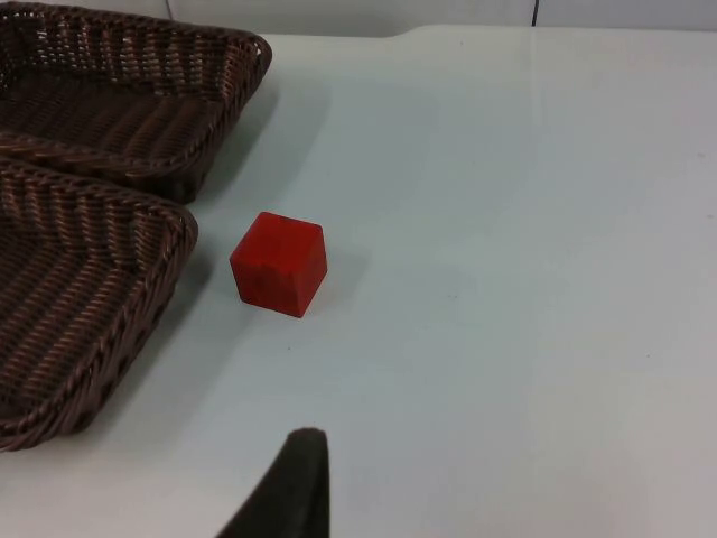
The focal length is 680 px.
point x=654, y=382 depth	44.1 cm
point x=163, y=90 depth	64.4 cm
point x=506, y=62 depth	67.8 cm
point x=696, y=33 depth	69.5 cm
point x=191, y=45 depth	61.3 cm
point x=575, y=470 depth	40.6 cm
